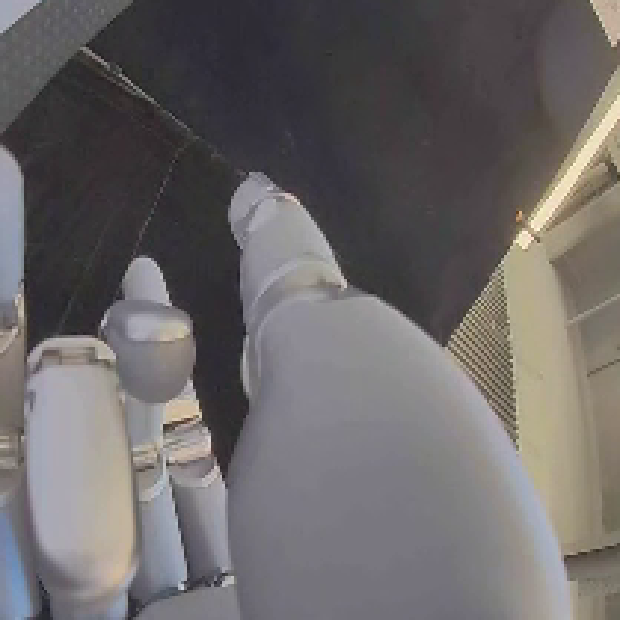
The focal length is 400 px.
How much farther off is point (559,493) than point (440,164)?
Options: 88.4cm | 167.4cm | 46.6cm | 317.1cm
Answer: 88.4cm
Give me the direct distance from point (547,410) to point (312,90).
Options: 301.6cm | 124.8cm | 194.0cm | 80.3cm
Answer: 194.0cm
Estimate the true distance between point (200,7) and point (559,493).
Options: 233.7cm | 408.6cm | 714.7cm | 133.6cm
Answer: 233.7cm
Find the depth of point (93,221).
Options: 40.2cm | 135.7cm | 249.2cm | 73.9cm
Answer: 73.9cm
